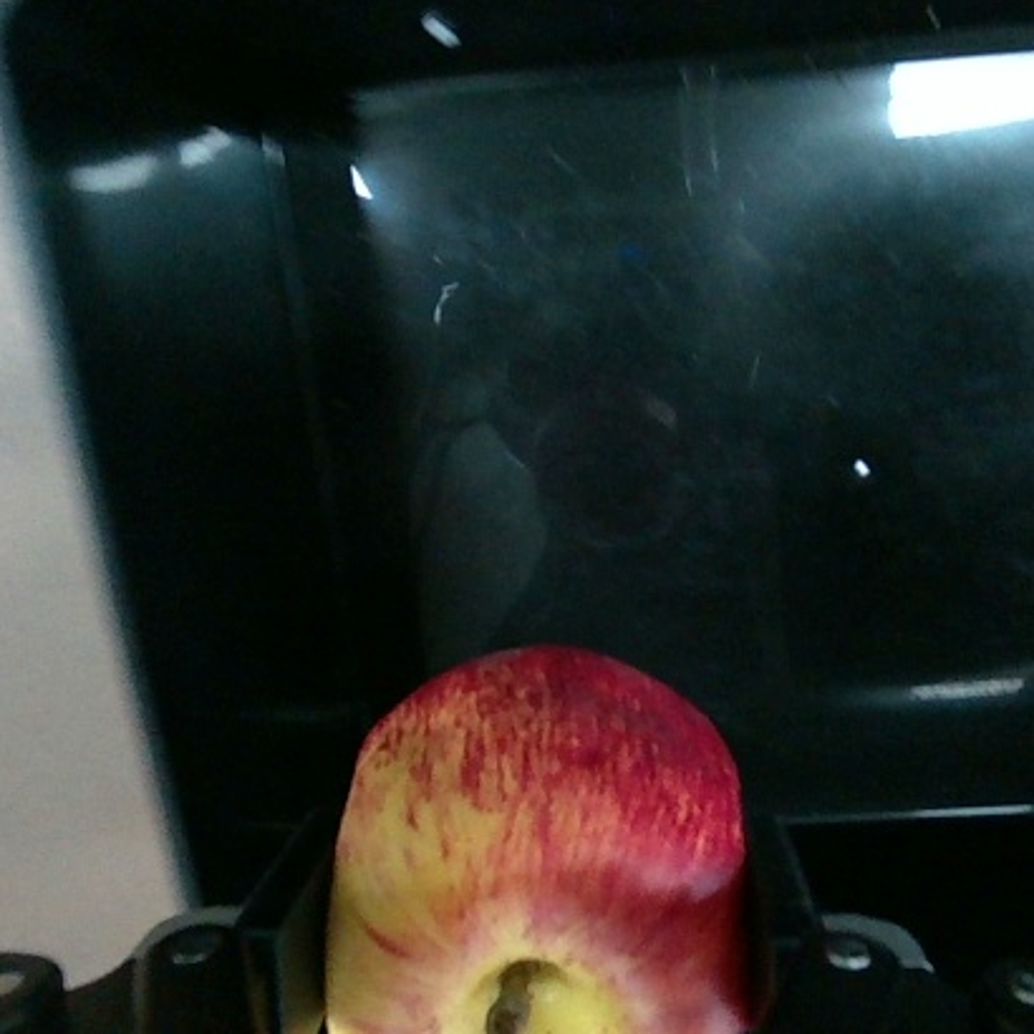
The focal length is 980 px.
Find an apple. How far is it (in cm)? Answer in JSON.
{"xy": [538, 957], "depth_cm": 12.5}
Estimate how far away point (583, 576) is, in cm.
28.3
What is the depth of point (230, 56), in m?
0.202
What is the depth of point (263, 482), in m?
0.245
